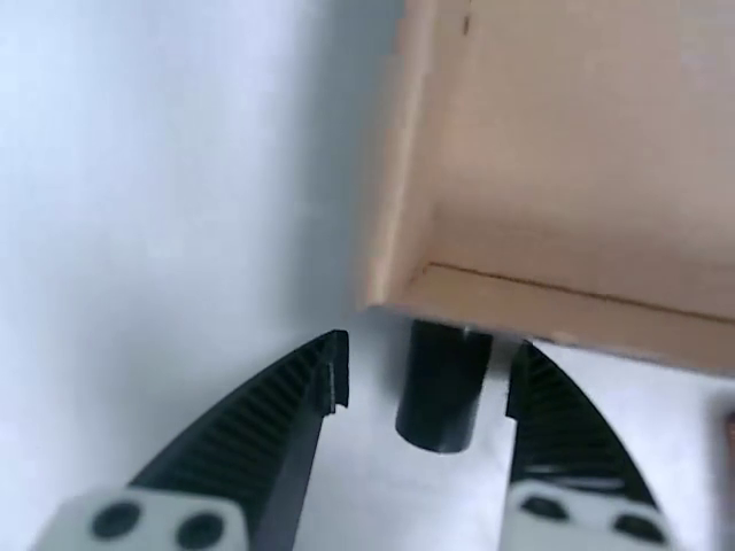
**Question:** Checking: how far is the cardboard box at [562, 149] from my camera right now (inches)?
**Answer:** About 4 in.

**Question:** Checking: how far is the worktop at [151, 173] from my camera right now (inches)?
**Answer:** About 5 in.

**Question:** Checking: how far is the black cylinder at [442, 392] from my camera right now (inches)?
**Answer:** About 4 in.

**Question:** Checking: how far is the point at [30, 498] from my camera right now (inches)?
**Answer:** About 6 in.

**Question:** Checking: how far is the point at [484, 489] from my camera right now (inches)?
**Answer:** About 5 in.

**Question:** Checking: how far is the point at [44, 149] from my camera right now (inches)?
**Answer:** About 5 in.

